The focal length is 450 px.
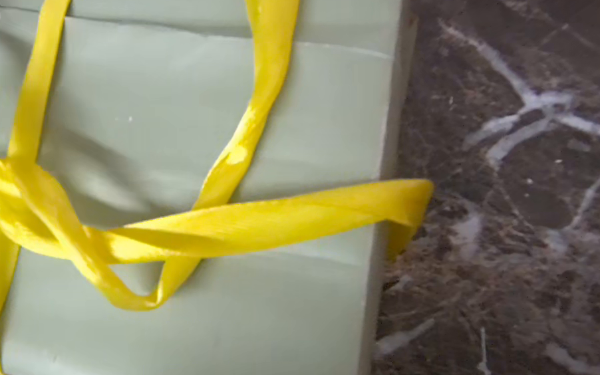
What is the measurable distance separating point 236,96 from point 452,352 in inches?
4.21

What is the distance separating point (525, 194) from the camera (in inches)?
6.90

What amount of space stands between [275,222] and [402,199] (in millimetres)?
30

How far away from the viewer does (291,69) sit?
12.9cm

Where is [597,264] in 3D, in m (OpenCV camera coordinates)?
(0.089, 0.024, 0.166)

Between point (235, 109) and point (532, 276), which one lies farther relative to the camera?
point (532, 276)

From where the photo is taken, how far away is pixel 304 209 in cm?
11.2

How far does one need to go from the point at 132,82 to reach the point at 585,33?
0.15m

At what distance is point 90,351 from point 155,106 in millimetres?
70

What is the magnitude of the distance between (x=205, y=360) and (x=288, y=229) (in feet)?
0.12

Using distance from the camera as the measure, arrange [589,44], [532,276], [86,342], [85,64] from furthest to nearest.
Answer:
[589,44]
[532,276]
[85,64]
[86,342]

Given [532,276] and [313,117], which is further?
[532,276]

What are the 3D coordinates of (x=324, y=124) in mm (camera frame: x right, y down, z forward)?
(5, -15, 124)

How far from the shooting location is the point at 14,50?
144mm

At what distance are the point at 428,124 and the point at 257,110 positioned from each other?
87mm

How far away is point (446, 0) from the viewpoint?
7.94 inches

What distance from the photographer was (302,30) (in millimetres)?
132

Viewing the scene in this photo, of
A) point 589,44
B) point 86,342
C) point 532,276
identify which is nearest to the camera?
point 86,342

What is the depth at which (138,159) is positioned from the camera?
0.13 m

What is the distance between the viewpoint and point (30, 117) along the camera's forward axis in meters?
0.13

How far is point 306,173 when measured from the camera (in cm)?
12.0

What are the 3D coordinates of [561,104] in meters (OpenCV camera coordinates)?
(0.084, -0.024, 0.183)

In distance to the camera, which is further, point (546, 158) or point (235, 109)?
point (546, 158)
